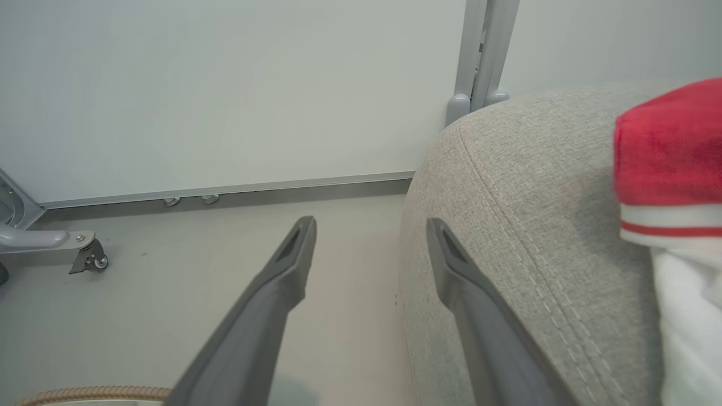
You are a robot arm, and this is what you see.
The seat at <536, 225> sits 13.5 cm from the camera.
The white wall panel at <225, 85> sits 45.3 cm from the camera.
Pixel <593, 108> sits 17.8 cm from the camera.
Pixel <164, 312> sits 47.6 cm from the camera.
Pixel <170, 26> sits 39.1 cm from the camera.
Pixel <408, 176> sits 59.7 cm from the camera.
